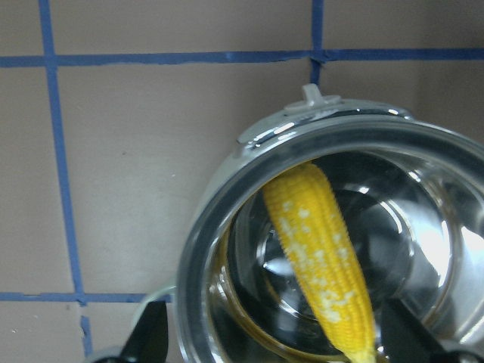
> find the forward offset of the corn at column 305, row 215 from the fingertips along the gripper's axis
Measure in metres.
0.093
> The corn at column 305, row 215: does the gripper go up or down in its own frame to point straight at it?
up
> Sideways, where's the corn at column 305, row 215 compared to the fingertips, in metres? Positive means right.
0.030
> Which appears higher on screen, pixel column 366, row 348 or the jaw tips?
the jaw tips
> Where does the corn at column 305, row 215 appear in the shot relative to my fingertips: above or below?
above
